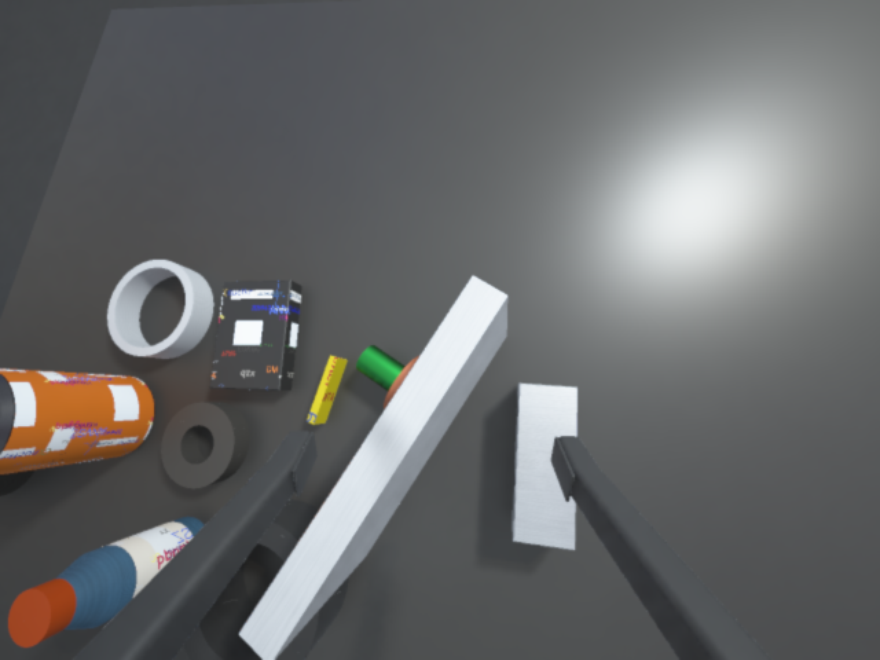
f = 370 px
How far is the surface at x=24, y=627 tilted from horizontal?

0 degrees

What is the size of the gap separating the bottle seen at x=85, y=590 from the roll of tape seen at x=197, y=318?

14 centimeters

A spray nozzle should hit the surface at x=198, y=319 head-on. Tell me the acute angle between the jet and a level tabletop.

0 degrees

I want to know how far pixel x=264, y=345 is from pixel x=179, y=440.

11 centimeters

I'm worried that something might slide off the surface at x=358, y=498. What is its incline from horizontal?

0 degrees

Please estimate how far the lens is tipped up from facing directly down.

14 degrees

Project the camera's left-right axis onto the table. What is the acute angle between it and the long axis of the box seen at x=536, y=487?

86 degrees

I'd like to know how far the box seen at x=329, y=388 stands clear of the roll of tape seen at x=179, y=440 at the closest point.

7 centimeters

